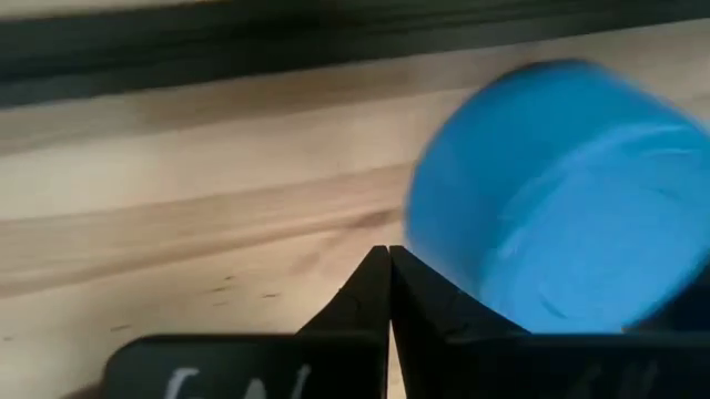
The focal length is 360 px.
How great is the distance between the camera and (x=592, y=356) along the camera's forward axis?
35 mm

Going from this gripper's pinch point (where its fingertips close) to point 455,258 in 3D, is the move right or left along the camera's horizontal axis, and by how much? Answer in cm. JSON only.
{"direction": "right", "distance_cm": 2.3}

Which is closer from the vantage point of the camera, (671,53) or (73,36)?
(73,36)

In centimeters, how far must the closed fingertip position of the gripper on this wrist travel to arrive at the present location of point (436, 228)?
2.9

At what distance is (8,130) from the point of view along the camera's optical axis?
0.103 metres

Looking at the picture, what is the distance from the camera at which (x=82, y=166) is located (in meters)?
0.112

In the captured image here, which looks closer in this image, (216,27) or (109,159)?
(216,27)

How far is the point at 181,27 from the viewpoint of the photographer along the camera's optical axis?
87 mm

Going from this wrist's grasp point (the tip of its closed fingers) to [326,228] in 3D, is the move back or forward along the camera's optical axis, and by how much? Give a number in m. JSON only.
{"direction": "forward", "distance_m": 0.034}

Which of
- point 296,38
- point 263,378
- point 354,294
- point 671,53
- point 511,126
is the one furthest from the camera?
point 671,53

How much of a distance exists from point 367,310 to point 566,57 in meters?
0.123

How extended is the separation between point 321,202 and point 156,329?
89 mm

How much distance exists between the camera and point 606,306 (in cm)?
13.4

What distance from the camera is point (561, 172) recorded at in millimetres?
103

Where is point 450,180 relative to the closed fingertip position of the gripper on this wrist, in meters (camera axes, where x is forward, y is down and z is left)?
(0.014, -0.027, -0.022)

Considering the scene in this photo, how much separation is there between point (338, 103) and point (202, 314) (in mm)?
104

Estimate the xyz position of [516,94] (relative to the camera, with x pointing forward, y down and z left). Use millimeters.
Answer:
(122, -37, -54)

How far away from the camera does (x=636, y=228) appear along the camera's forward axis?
0.121 m

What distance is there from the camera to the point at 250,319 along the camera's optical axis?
15.8 cm

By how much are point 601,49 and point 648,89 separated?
0.033 m

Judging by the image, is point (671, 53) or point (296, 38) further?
point (671, 53)

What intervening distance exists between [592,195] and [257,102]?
10.8 centimetres

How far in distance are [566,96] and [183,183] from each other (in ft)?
0.428

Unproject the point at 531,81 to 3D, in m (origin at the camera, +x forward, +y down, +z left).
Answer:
(0.125, -0.042, -0.061)

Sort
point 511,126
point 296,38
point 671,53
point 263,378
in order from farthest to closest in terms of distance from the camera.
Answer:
point 671,53
point 511,126
point 296,38
point 263,378

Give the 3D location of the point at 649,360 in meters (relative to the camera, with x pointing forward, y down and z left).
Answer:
(0.035, 0.016, -0.029)

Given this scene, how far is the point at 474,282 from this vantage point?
0.384ft
